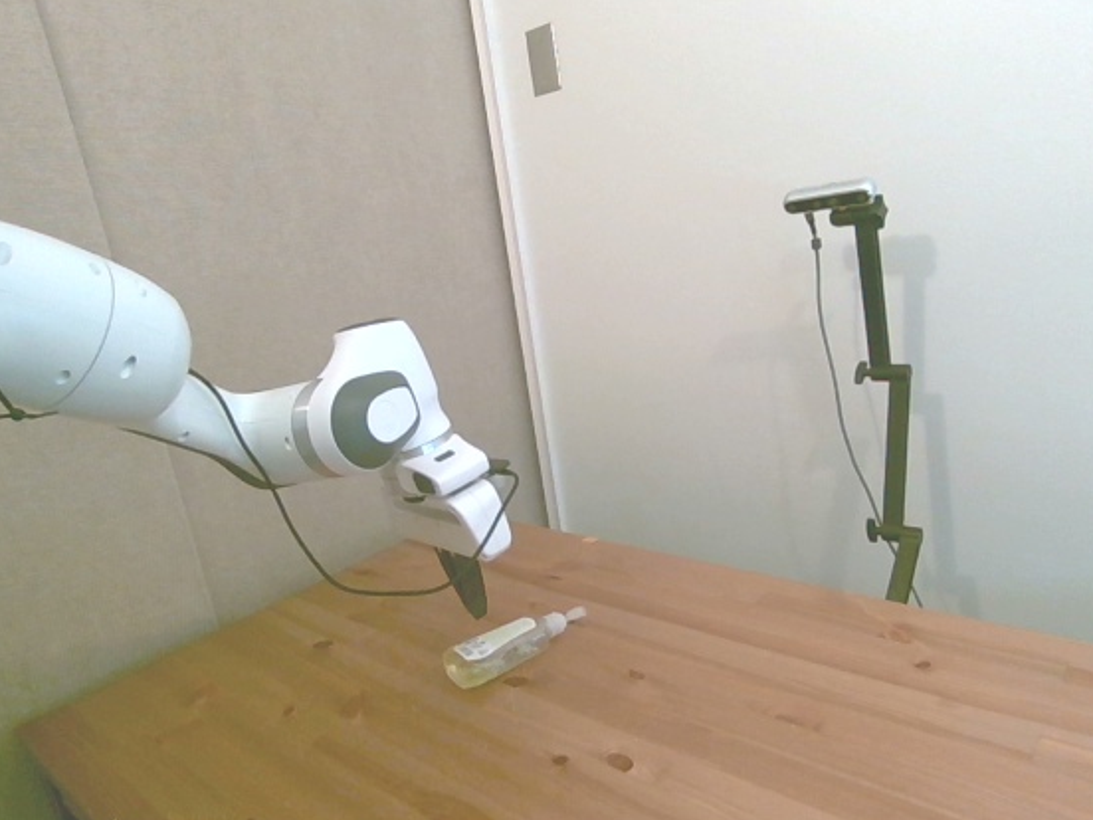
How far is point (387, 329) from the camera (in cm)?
76.7
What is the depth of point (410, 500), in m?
0.826
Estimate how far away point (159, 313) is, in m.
0.532
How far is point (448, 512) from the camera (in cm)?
80.8
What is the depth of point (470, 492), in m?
0.780
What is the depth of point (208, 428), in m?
0.696
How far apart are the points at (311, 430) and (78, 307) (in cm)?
23.9
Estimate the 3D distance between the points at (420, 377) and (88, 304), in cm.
33.6
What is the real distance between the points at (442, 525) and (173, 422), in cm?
27.9
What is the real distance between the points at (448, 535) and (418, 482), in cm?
7.5
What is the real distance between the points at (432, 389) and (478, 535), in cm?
15.7
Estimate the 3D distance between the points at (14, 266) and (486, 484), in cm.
43.4
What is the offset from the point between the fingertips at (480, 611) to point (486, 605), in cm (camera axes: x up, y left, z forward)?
0.8, -0.7, -0.4
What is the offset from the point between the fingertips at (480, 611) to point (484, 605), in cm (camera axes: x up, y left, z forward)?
0.8, -0.5, -0.6
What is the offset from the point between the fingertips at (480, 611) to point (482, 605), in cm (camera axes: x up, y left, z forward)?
0.9, -0.3, -0.8
